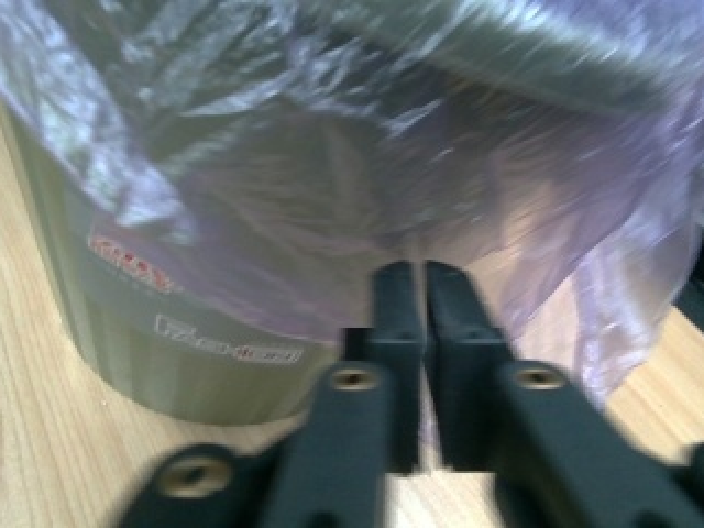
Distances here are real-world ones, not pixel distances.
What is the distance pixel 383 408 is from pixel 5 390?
0.637 ft

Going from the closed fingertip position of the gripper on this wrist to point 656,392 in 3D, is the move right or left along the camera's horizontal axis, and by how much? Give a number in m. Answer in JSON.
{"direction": "right", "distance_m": 0.207}

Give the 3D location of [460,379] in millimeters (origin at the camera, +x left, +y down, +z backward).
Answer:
(-18, 19, -77)

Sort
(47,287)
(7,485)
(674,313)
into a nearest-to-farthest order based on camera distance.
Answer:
(7,485)
(47,287)
(674,313)

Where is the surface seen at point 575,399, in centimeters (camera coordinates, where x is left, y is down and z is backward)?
(-3.0, 1.8, -6.2)

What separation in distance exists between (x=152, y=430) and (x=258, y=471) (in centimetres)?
16.5

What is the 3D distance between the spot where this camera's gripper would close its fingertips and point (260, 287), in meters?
0.044

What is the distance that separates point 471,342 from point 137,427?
174 millimetres

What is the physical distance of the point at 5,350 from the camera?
8.00 inches

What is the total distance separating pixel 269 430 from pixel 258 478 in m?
0.169

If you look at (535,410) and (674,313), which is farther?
(674,313)

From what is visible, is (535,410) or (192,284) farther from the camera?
(192,284)

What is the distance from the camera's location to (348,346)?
8.2 cm

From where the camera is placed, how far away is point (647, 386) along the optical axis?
0.335 m

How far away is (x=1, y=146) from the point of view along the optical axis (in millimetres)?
270

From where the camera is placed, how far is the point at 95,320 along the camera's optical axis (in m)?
0.166

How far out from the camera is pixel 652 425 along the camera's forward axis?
1.021 feet

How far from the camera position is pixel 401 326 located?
0.264 ft

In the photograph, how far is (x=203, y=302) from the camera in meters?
0.136

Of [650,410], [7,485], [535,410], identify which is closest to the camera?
[535,410]

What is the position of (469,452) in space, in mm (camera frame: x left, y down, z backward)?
(-20, 32, -80)

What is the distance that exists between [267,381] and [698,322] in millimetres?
1933

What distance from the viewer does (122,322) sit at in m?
0.156

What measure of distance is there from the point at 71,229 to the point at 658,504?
0.141 metres

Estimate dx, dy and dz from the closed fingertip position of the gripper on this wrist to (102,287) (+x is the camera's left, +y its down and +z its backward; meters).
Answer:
(0.088, 0.000, -0.033)

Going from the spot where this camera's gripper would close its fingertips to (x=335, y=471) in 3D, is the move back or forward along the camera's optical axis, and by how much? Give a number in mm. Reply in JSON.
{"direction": "back", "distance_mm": 57}

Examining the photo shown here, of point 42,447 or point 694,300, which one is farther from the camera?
point 694,300
